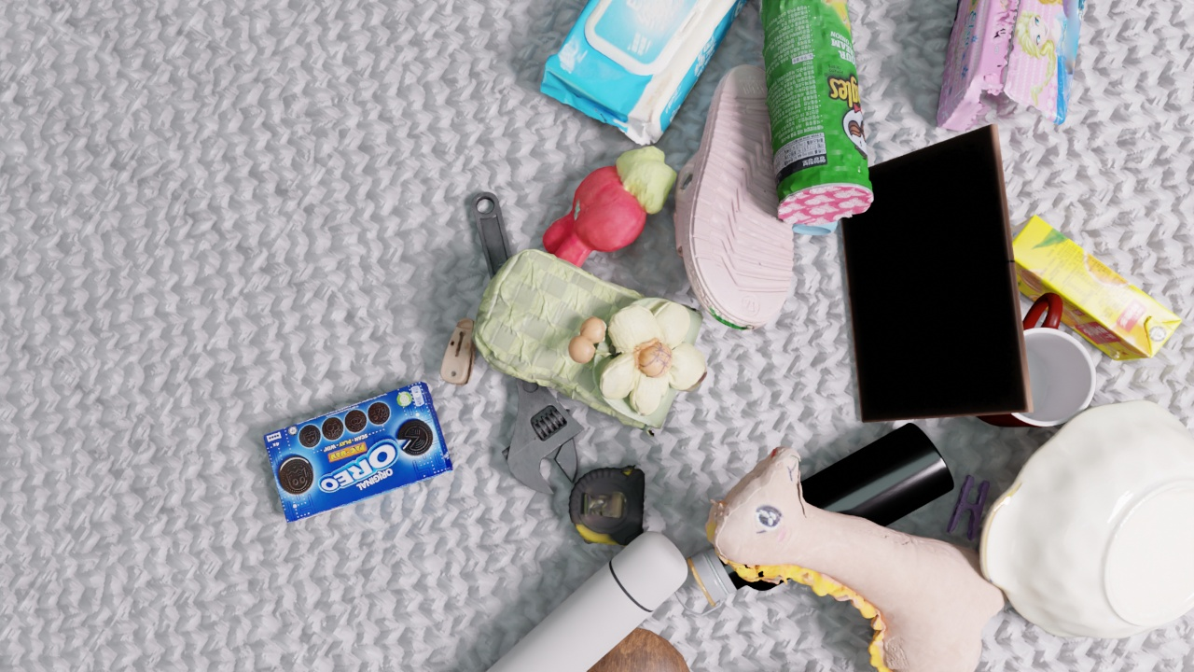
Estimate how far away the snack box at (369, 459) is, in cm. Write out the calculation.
Edges: (274, 478), (440, 425)
Real size across the view ≈ 15.2 cm
Size in the image = √((440 − 274)² + (478 − 425)²) = 174 px
Focal length ≈ 860 px
Depth = focal length × real size / size in the image = 860 × 15.2 / 174 = 75.1 cm
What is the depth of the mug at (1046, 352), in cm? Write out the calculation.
Edges: (1057, 294), (994, 425)
Real size across the view ≈ 11.3 cm
Size in the image = √((1057 − 994)² + (425 − 294)²) = 145 px
Depth = focal length × real size / size in the image = 860 × 11.3 / 145 = 67.0 cm
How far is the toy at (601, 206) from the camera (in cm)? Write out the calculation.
Edges: (660, 149), (566, 261)
Real size across the view ≈ 12.4 cm
Size in the image = √((660 − 566)² + (261 − 149)²) = 146 px
Depth = focal length × real size / size in the image = 860 × 12.4 / 146 = 73.0 cm
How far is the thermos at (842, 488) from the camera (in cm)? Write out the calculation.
Edges: (696, 583), (938, 451)
Real size across the view ≈ 22.0 cm
Size in the image = √((938 − 696)² + (583 − 451)²) = 276 px
Depth = focal length × real size / size in the image = 860 × 22.0 / 276 = 68.6 cm
